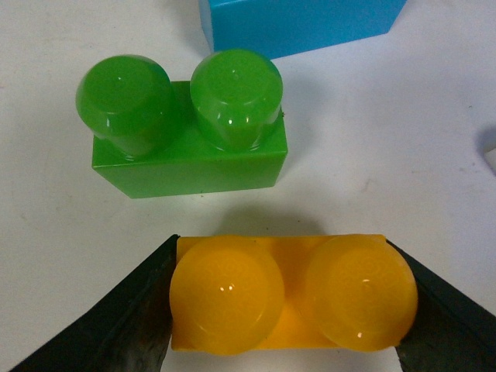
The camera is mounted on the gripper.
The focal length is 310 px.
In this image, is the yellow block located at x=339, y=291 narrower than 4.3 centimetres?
yes
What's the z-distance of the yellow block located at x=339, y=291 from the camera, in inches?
2.7 inches
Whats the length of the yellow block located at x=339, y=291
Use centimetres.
5.7 centimetres
